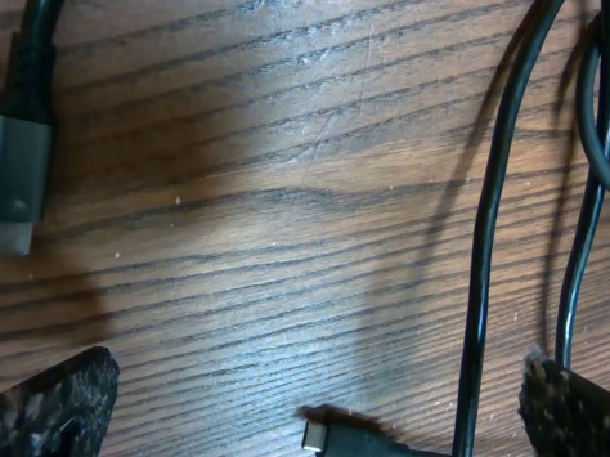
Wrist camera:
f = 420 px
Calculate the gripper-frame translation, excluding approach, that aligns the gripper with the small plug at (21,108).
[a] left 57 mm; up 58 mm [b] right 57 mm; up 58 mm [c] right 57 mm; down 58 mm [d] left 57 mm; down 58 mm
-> [a]
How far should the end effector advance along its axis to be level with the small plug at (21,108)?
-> 10 mm
